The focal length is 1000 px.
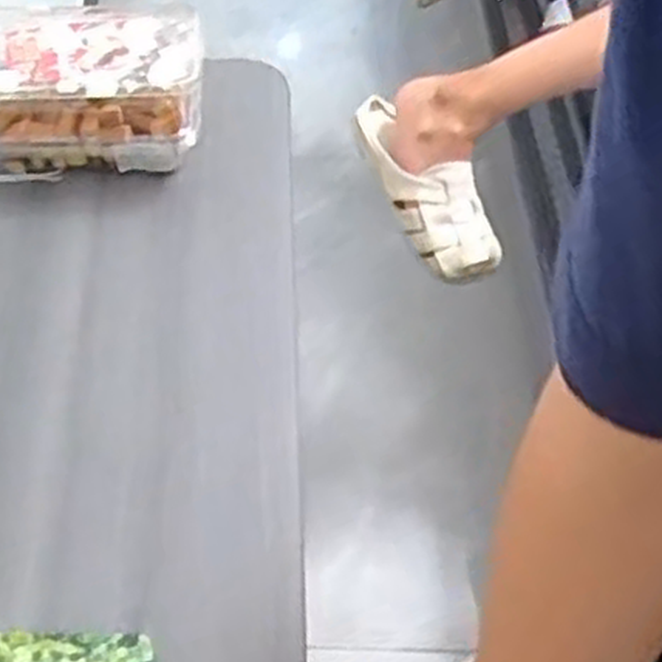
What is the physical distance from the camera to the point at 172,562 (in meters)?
0.522

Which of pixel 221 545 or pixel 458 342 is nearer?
pixel 221 545

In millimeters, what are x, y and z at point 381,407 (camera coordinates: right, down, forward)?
(69, 107, 1462)

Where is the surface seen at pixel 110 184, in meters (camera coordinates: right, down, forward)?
(-0.146, -0.097, 0.650)

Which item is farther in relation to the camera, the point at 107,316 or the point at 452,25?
the point at 452,25

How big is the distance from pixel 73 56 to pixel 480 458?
37.81 inches

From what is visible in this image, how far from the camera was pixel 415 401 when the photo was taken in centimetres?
147.6

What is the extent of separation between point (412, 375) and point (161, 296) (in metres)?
0.911

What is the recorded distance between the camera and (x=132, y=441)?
0.569 m

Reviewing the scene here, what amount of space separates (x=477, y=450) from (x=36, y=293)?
939mm

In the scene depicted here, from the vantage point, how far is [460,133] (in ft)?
3.358

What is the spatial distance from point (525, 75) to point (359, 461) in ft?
1.968

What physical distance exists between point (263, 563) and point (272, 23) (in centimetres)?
159.8

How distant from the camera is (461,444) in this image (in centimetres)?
144.9

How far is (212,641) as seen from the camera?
19.62 inches

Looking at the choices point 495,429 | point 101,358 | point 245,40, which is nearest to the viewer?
point 101,358

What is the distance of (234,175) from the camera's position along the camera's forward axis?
2.187 ft

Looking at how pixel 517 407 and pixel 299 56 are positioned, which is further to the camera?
pixel 299 56

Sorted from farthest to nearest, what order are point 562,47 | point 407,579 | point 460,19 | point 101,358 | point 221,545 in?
point 460,19 > point 407,579 > point 562,47 > point 101,358 > point 221,545

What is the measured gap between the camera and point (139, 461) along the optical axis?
1.840 feet

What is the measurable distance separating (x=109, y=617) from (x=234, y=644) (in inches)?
2.49

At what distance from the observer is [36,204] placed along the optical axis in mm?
641

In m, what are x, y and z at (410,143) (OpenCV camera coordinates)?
(0.081, -0.193, 1.027)
